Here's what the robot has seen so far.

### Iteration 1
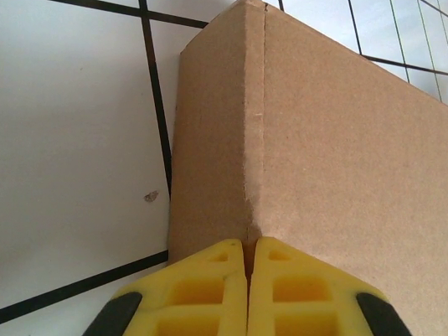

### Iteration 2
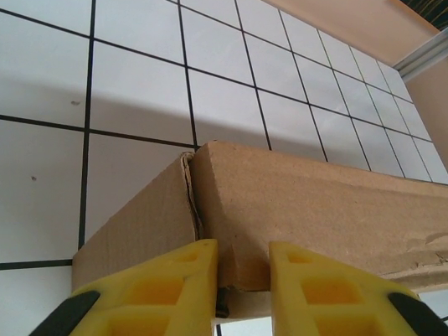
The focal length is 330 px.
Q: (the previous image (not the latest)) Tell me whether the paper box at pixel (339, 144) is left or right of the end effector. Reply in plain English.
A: Right, judging by the image.
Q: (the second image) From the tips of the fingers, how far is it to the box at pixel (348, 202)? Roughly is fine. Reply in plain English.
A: Looks like 60 mm.
